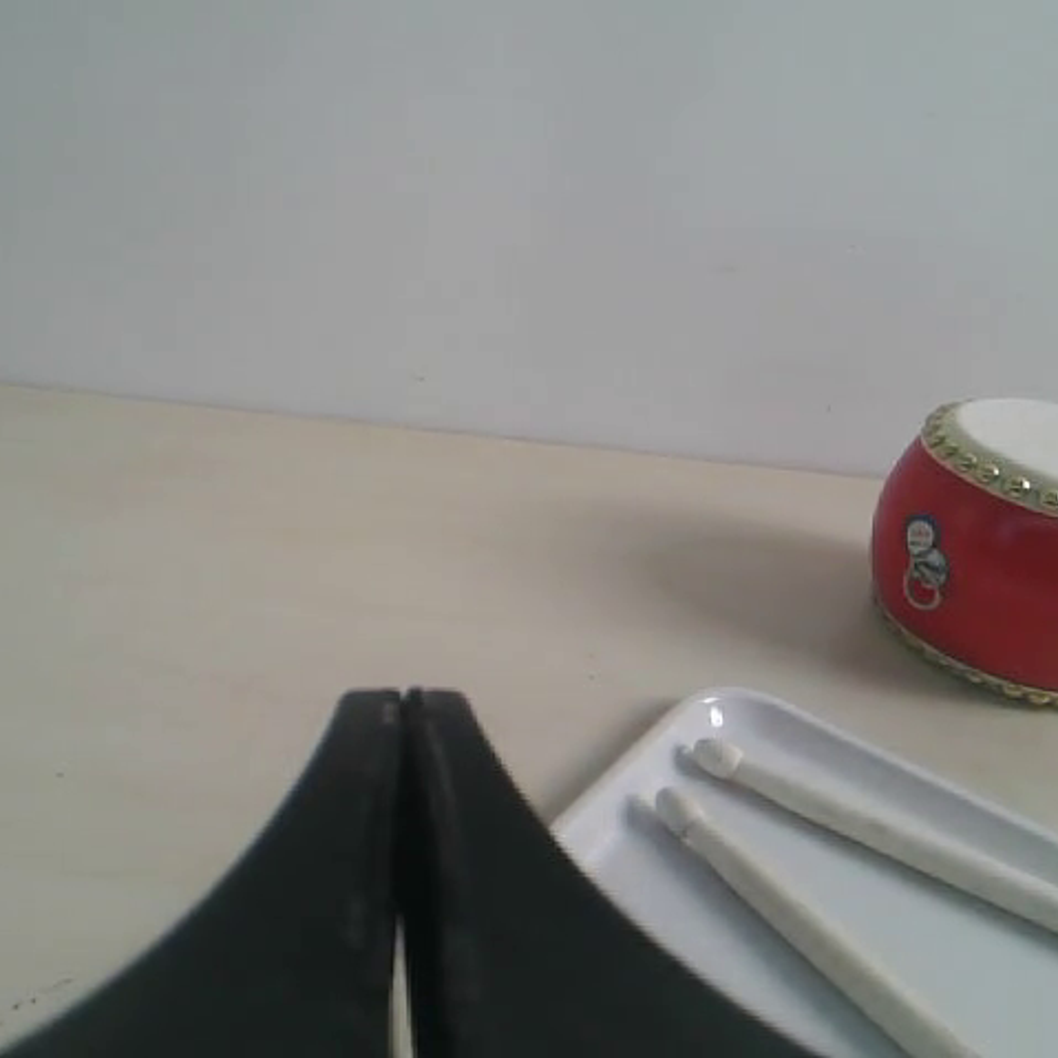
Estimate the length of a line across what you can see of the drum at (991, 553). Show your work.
True size ~ 13.4 cm
Edges: (991, 400), (991, 688)
Size in the image = 688 - 400 = 288 px
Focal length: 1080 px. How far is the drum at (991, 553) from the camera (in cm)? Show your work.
Depth = focal length * true size / size in the image = 1080 * 13.4 / 288 = 50.2 cm
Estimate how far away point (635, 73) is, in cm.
59.2
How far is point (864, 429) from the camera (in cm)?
68.1
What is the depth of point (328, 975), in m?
0.07
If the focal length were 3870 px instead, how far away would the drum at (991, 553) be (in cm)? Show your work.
Depth = focal length * true size / size in the image = 3870 * 13.4 / 288 = 180.1 cm
